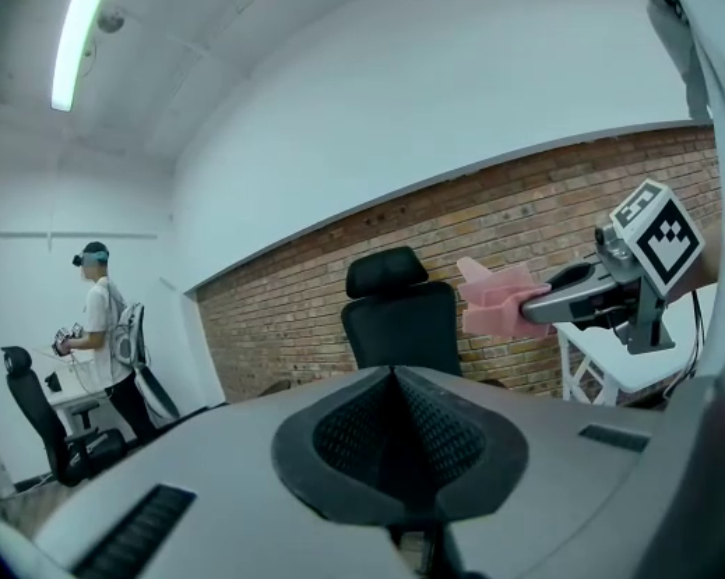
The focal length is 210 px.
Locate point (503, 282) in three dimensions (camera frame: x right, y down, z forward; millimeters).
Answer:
(156, -5, 204)

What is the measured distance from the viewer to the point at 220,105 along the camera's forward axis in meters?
1.44

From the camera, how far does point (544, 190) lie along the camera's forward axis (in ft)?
2.10

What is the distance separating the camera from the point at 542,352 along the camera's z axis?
74.4cm

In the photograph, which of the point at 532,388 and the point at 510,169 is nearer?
the point at 510,169

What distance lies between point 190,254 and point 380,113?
216.9 cm

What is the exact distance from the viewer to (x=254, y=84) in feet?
3.88

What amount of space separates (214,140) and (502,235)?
2427 mm

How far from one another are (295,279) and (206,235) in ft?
3.52

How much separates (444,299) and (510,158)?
25.82 inches

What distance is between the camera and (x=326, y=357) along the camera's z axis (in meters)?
1.32

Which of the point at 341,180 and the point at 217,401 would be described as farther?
the point at 217,401

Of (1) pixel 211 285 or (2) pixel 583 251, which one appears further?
(1) pixel 211 285

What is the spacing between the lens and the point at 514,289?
198 millimetres

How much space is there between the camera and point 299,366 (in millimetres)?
1451

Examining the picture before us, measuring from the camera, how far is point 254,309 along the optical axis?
1.61 metres

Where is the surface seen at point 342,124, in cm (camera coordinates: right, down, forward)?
(-11.8, -82.6, 88.1)

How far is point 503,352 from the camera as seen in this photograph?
830 mm

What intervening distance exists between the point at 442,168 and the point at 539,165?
0.46m

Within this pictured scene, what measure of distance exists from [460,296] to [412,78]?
3.469 feet

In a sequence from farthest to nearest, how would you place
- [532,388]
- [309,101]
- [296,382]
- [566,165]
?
[296,382] > [309,101] > [532,388] > [566,165]

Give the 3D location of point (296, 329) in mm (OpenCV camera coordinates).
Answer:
(-439, 275, 1405)

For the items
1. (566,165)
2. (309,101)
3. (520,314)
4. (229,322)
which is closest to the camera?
(520,314)
